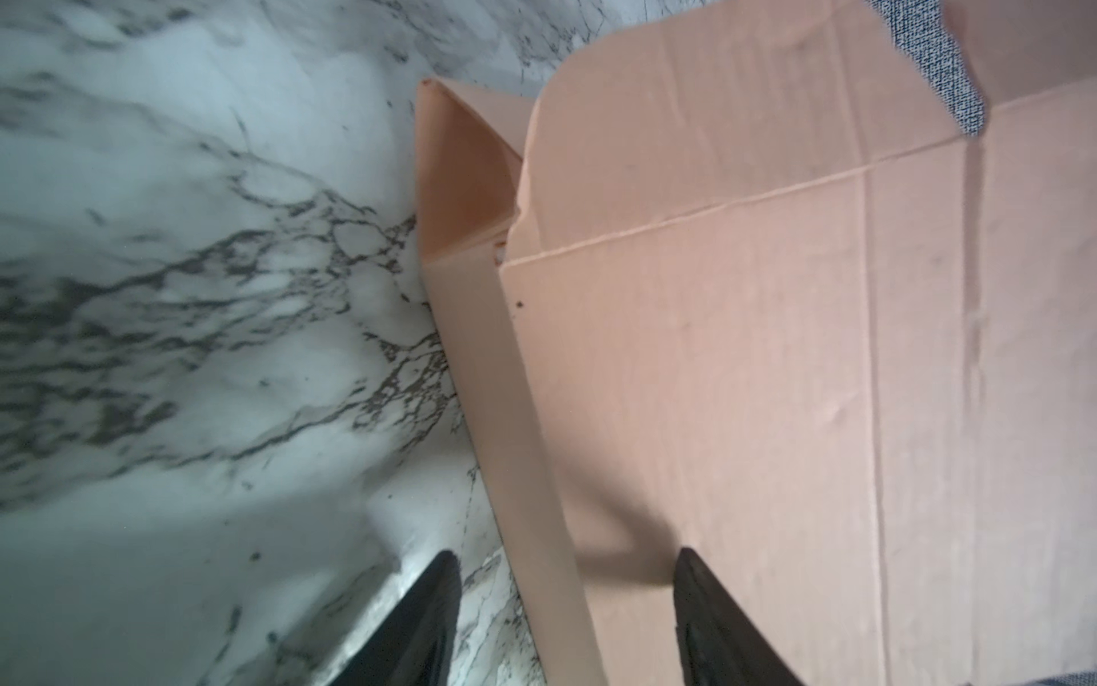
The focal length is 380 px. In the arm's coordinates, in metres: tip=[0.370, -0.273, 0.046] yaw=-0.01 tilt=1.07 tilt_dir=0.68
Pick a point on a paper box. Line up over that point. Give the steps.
Paper box: at (772, 356)
Spot straight below the gripper: (561, 566)
Offset right in the image ≈ 0.012 m
Offset up in the image ≈ 0.046 m
Image right, in the arm's axes = (cos(yaw), sin(yaw)) = (cos(-0.01), sin(-0.01)) = (1.000, -0.010)
Image up, in the arm's axes = (-sin(yaw), cos(yaw)) = (0.010, 1.000)
Move = offset right × image right + offset up × image up = 0.012 × (1.000, -0.010) + 0.046 × (0.010, 1.000) = (0.012, 0.046) m
Goal = tip + move = (0.370, -0.273) + (0.012, 0.046) = (0.382, -0.227) m
Length of the move = √(0.012² + 0.046²) = 0.048 m
Lined up already (within 0.02 m)? 0.048 ≥ 0.02, so no
